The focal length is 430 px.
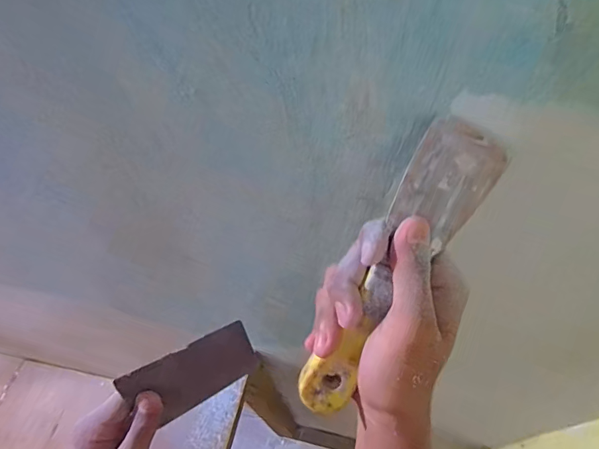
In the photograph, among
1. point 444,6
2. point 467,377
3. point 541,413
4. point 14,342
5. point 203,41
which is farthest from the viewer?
point 14,342

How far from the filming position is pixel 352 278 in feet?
0.786

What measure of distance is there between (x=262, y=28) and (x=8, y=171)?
1.143 meters

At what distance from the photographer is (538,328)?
0.535 m

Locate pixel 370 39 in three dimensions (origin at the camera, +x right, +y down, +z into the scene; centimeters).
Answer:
(3.3, -8.6, 19.6)

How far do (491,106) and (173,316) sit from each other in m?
0.478

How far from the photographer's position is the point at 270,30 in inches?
8.16

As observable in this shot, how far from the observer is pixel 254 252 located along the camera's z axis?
435mm

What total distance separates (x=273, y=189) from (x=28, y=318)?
136.3 centimetres

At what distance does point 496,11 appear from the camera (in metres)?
0.171

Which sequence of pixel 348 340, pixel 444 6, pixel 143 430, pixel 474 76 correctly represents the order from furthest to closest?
pixel 143 430
pixel 348 340
pixel 474 76
pixel 444 6

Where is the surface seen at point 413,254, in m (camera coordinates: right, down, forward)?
(0.061, 0.016, 0.226)

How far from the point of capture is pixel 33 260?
126.1 cm

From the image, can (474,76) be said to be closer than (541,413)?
Yes

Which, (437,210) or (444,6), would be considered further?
(437,210)

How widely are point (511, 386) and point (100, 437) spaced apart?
0.485m

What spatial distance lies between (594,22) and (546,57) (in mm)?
21

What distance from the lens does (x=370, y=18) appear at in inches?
7.40

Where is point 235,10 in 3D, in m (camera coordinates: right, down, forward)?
(-0.030, -0.101, 0.203)

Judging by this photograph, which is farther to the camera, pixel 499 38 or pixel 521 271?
pixel 521 271

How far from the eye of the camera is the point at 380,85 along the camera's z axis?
0.216m

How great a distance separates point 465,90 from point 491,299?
1.464 feet

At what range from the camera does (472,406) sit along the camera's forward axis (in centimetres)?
57.3
